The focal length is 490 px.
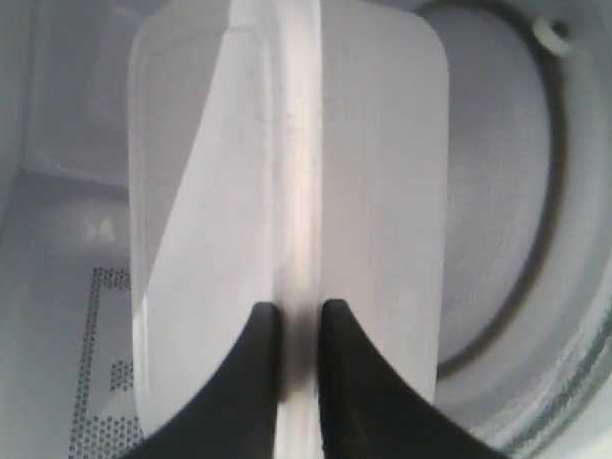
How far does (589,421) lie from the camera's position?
13.5 cm

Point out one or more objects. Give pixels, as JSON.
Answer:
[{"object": "glass turntable", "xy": [503, 186]}]

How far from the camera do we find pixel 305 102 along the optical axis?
0.369 ft

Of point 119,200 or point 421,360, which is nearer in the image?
point 421,360

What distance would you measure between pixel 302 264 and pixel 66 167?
1.062 feet

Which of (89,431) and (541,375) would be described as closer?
(541,375)

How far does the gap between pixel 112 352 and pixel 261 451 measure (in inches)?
10.11

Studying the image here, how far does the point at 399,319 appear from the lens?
156 mm

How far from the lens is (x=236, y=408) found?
74 mm

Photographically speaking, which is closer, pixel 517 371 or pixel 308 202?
pixel 308 202

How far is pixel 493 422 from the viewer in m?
0.158

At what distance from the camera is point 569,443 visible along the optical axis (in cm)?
13.9

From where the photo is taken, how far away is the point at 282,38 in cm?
11.5

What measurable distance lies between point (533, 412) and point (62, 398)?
232 mm

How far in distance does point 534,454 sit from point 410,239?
0.069 m

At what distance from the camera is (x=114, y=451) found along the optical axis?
0.851 ft

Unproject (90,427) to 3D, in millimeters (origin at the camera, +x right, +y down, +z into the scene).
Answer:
(-112, 102, 264)

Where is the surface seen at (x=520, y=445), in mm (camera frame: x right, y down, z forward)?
(62, 62, 149)
